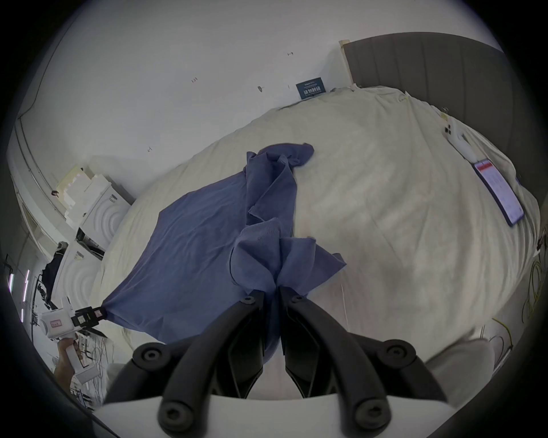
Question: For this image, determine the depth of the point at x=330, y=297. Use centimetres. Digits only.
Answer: 17.9

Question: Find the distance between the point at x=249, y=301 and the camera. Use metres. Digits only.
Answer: 0.086

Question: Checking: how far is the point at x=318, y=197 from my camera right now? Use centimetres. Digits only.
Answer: 28.5

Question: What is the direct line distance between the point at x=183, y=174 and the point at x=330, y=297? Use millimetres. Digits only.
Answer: 874

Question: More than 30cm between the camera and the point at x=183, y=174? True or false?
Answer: true

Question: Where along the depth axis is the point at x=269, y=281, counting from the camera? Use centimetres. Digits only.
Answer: 11.2

